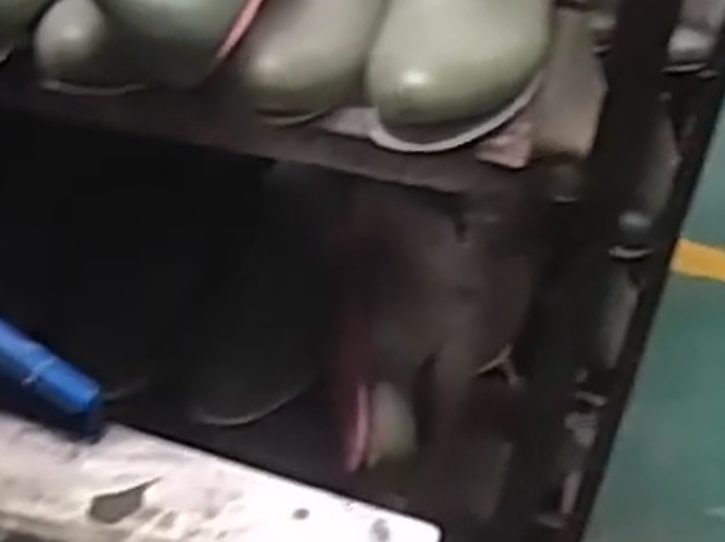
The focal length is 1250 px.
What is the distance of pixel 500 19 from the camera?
68.9 cm

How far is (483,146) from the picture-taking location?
67.6 centimetres

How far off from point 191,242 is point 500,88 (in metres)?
0.30

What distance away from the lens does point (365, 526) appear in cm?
72.0

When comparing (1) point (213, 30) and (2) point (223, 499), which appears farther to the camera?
(2) point (223, 499)

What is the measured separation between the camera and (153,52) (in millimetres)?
635

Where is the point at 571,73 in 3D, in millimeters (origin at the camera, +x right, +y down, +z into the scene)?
(179, -170, 1072)

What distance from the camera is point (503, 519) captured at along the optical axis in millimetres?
1267

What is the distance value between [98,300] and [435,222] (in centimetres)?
25.2

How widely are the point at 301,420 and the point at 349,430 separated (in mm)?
56

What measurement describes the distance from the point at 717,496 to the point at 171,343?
135.2 cm

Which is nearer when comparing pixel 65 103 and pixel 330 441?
pixel 65 103

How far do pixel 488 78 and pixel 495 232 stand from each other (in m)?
0.08

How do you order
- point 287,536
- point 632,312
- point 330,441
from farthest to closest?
point 632,312 > point 330,441 > point 287,536

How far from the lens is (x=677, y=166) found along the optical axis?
1300 millimetres

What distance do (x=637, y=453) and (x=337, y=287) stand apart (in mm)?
1278

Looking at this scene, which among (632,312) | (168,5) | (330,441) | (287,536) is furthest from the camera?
(632,312)

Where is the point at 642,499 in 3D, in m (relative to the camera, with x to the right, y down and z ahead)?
(0.441, 0.360, 1.994)

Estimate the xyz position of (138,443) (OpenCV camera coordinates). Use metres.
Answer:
(-0.135, 0.104, 0.751)

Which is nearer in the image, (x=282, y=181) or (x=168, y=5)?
(x=168, y=5)

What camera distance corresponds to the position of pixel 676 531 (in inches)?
76.95

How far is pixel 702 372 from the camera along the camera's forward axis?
235.0cm

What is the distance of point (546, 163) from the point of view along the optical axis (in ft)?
3.12
